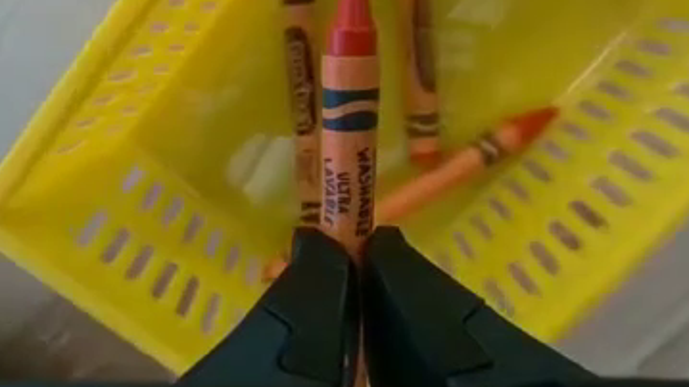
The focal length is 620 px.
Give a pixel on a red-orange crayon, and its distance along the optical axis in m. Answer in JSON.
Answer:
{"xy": [346, 131], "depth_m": 0.096}

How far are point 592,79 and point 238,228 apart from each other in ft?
0.351

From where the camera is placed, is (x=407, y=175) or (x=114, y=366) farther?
(x=114, y=366)

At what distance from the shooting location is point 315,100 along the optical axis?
169 mm

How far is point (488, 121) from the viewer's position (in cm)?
17.8

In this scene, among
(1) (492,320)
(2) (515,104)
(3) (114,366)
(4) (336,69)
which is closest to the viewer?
(1) (492,320)

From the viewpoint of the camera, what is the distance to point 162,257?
15.4 cm

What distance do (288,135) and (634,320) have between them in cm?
12.4

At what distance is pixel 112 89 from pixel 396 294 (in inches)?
3.28

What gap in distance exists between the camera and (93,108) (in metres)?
0.128

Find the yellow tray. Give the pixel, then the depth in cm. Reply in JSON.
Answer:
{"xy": [580, 52], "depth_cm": 17.3}

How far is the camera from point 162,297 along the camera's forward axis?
146 mm

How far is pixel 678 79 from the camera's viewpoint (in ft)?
0.491

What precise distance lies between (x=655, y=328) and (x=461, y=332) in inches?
6.41

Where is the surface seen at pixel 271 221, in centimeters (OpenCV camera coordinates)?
(-2.2, 0.8, 18.3)

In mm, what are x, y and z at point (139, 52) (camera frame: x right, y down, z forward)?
(-44, -30, 129)

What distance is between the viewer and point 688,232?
19.6 centimetres

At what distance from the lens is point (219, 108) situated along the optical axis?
17.2 cm
